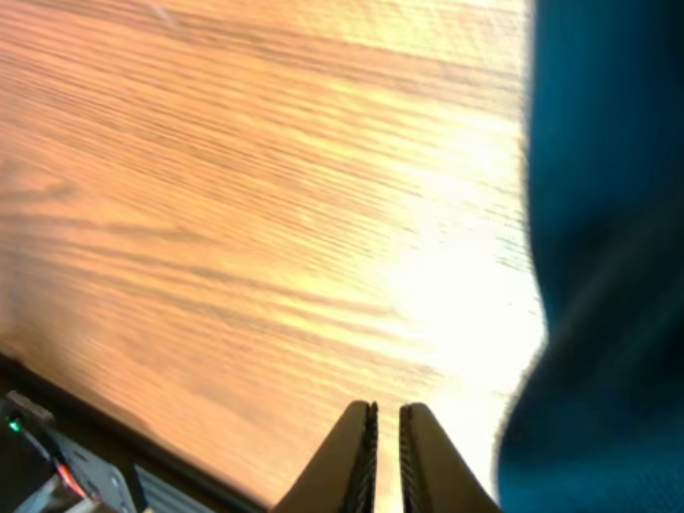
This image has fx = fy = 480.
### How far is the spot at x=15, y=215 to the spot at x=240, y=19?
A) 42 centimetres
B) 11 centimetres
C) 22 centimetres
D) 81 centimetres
C

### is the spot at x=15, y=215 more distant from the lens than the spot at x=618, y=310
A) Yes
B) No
A

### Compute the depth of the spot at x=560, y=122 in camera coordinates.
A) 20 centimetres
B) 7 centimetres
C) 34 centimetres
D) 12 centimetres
D

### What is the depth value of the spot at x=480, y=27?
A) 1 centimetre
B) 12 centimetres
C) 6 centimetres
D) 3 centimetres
B

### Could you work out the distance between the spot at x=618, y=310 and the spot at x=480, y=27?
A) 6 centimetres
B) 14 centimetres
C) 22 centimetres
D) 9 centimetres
D

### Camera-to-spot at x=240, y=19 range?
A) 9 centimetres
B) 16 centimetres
B

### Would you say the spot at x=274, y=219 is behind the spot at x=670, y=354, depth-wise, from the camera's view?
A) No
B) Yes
B

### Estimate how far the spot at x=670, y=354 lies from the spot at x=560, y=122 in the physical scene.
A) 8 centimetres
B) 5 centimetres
A

